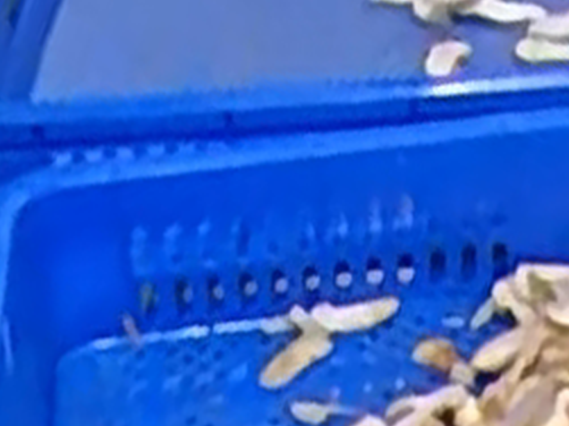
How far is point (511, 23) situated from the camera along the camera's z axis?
3.165 ft

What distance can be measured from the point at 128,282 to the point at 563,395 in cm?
22.2

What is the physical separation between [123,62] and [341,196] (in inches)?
9.44

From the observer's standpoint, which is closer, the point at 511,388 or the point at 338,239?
the point at 511,388

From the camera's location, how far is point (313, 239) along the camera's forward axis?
79.1cm

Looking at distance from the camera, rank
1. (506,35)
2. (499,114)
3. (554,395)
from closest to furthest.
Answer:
(554,395) → (499,114) → (506,35)

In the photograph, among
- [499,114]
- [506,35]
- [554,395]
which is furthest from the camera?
[506,35]

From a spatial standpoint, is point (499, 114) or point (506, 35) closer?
point (499, 114)

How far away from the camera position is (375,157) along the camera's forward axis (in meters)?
0.764

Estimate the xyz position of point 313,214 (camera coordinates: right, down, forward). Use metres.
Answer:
(0.014, 0.001, 0.785)

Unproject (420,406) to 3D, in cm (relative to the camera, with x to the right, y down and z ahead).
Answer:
(6.0, 8.5, 72.3)

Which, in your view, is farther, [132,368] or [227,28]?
[227,28]

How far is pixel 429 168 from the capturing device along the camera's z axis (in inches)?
30.29

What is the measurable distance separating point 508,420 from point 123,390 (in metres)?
0.195

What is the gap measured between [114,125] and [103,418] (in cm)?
14.0

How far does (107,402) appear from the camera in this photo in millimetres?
786

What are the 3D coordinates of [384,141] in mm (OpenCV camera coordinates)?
(46, -33, 758)

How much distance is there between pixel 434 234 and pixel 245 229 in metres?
0.089

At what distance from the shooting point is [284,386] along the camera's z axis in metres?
0.766

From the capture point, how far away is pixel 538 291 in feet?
2.513

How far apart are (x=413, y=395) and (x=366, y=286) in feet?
0.279

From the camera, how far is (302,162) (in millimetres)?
761

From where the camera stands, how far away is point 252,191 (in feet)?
2.532
